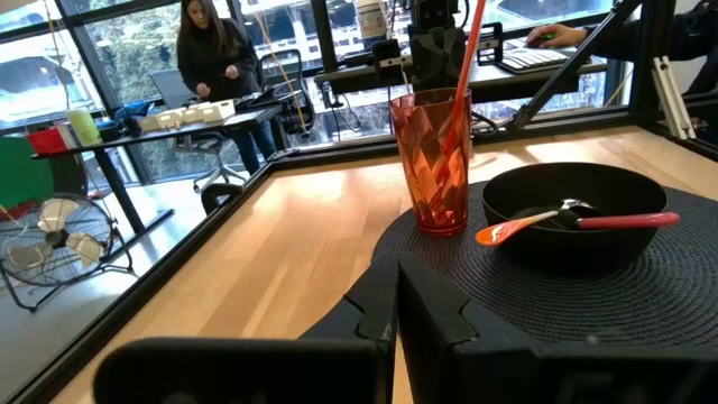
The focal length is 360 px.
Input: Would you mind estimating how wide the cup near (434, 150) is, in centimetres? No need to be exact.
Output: 8 centimetres.
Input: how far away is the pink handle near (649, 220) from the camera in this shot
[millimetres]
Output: 267 millimetres.
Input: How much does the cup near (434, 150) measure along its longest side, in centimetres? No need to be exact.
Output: 18 centimetres.
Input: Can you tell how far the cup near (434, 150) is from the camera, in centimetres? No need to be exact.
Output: 41 centimetres.
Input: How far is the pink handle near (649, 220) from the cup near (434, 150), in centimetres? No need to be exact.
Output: 21 centimetres.
